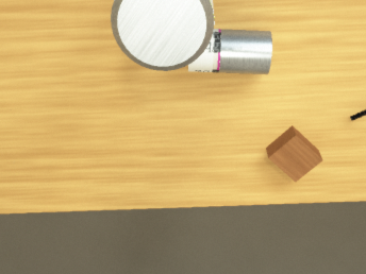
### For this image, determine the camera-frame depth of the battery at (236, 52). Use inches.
14.3 in.

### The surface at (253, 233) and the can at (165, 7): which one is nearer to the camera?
The can at (165, 7).

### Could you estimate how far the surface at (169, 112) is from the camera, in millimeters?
423 mm.

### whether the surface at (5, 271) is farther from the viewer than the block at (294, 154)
Yes.

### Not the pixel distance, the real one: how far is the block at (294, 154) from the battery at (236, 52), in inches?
4.3 in.

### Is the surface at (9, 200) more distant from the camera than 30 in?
No.

